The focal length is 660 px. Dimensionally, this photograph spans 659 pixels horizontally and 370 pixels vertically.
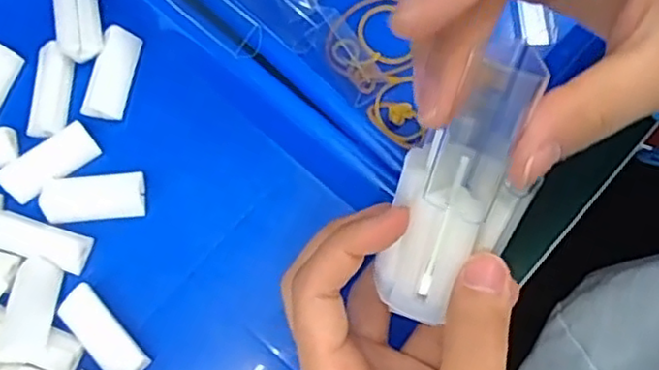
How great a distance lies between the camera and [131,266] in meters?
0.315

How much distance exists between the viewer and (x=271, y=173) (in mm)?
327

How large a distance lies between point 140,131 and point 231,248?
0.078 meters

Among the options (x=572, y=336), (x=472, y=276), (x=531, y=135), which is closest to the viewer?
(x=531, y=135)

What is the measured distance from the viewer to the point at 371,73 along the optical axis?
33.8cm

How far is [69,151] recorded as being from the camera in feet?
1.053

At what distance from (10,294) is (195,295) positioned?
8.5 centimetres

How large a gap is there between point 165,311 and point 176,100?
10.7 centimetres

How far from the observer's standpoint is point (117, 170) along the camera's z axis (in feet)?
1.061

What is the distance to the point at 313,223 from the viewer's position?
31.9cm

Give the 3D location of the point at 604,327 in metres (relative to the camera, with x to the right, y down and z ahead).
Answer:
(0.148, 0.077, 0.357)

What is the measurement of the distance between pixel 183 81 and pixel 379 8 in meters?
0.111

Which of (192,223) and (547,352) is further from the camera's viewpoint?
(547,352)

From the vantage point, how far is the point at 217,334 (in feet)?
1.015

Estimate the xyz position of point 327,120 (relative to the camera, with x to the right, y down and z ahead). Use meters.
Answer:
(-0.001, -0.030, 0.313)

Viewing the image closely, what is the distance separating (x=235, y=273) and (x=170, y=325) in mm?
39

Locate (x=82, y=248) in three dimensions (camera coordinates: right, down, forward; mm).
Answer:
(-115, 30, 309)

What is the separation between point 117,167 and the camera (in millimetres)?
325

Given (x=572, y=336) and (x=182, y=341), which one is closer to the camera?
(x=182, y=341)

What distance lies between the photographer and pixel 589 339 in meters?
0.363

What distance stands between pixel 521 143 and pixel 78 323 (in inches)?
8.48

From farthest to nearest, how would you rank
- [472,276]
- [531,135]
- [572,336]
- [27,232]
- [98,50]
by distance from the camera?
[572,336] → [98,50] → [27,232] → [472,276] → [531,135]

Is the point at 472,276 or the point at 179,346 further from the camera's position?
the point at 179,346
